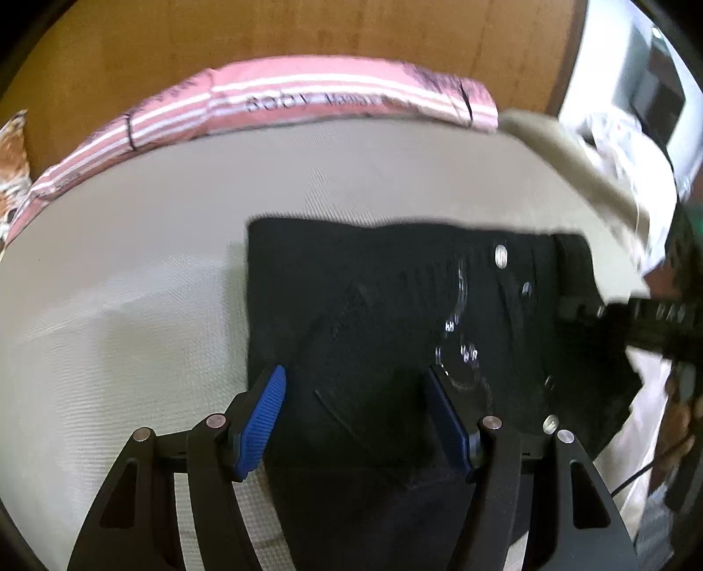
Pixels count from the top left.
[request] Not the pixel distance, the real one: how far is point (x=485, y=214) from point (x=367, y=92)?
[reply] 261 mm
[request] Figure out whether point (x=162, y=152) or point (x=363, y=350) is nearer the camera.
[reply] Point (x=363, y=350)
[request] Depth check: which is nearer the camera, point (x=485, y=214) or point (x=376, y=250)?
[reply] Point (x=376, y=250)
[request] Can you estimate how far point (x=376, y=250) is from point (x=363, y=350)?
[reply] 55 mm
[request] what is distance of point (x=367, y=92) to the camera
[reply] 327 mm
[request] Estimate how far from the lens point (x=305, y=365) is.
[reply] 121 mm
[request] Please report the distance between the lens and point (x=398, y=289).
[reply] 137 mm
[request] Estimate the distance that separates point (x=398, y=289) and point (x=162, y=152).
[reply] 397 mm
